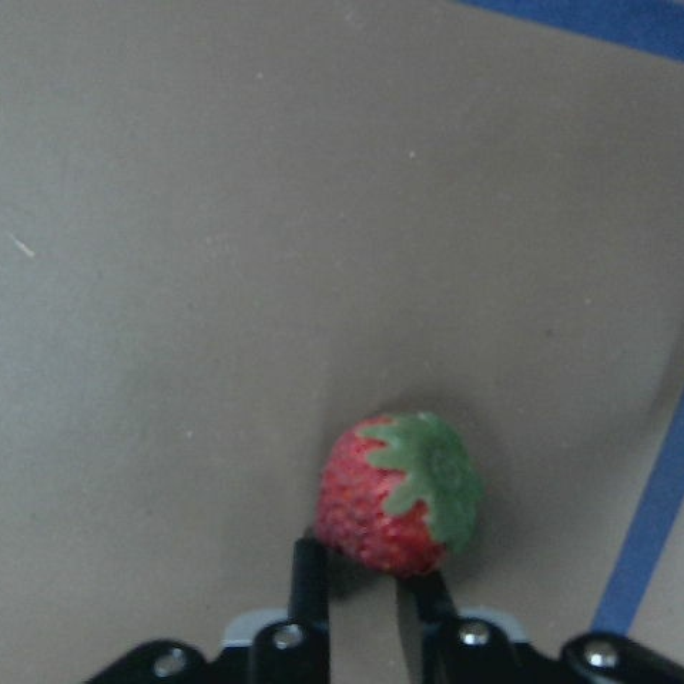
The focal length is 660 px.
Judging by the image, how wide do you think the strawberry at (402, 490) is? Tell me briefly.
The strawberry at (402, 490): about 3.2 cm.

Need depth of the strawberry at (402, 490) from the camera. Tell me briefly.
It's roughly 13.1 cm from the lens.

